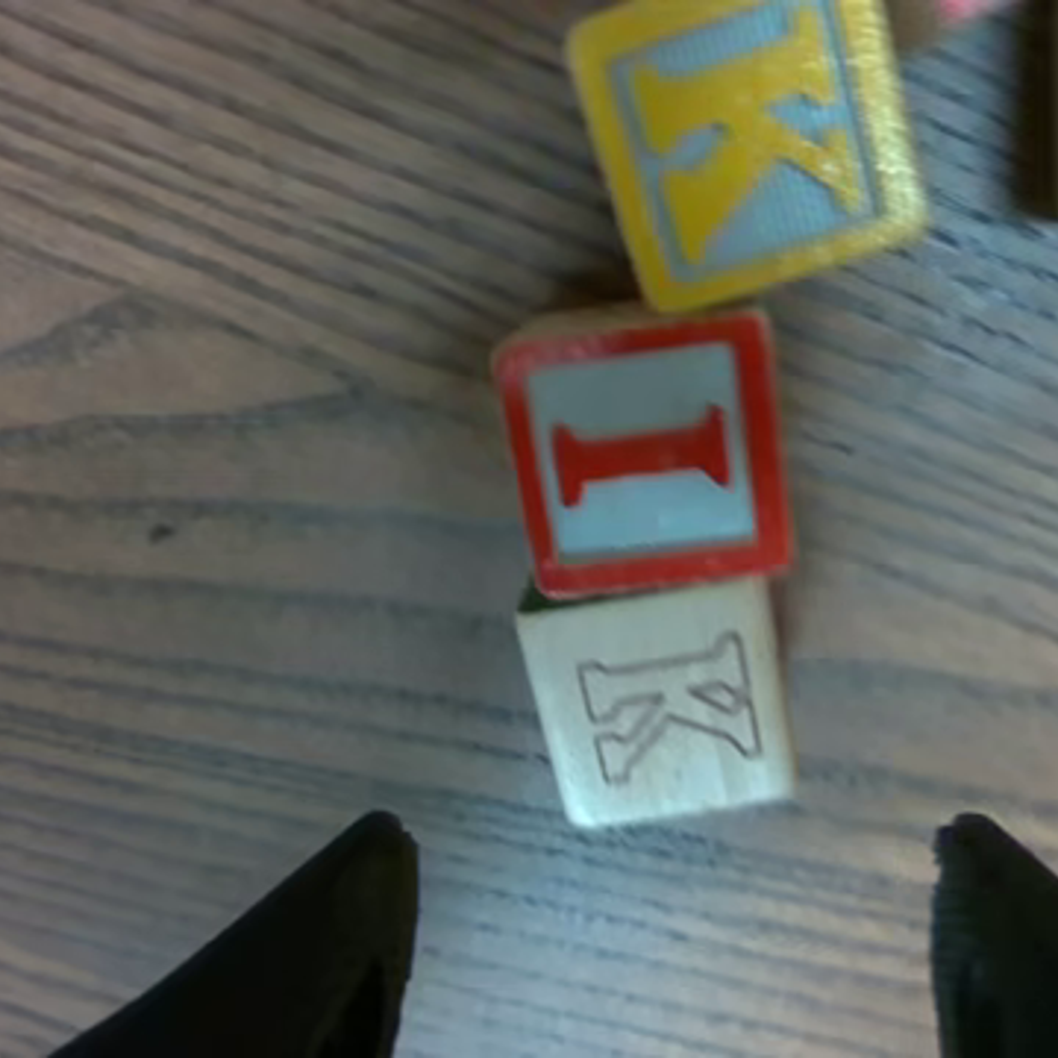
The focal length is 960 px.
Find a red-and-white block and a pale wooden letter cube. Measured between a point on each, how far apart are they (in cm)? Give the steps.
Red-and-white block: pixel (636, 392), depth ≈ 10.2 cm
Pale wooden letter cube: pixel (653, 665), depth ≈ 11.3 cm
Offset across the image ≈ 3.1 cm
Depth offset = 11.3 − 10.2 = 1.1 cm
Distance = √(offset across the image² + depth offset²) = √(3.1² + 1.1²) = 3.3 cm
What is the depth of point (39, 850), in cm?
16.1
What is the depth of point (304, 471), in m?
0.139
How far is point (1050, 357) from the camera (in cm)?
13.0
